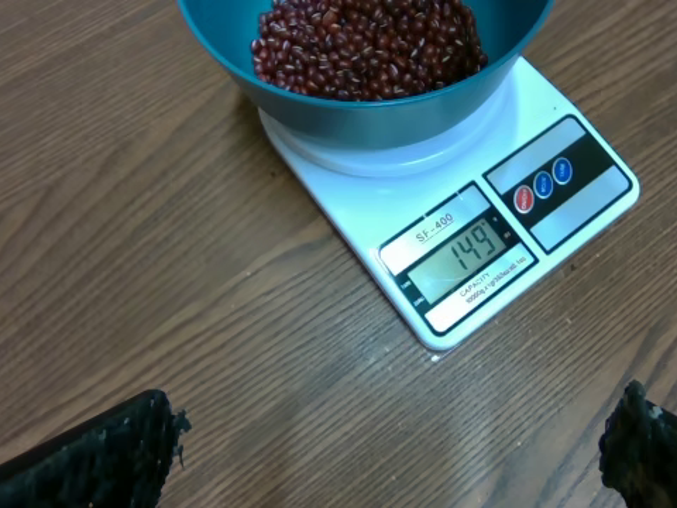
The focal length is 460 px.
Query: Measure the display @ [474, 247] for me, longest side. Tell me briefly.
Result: Looks like 5.1 cm.
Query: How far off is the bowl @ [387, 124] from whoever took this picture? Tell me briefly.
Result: Estimated at 18.8 cm.
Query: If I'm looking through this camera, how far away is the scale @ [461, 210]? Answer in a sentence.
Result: It's about 24.4 cm away.
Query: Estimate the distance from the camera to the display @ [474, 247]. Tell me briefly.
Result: 24.0 cm from the camera.
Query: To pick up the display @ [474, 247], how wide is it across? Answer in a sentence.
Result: It measures about 2.0 cm.
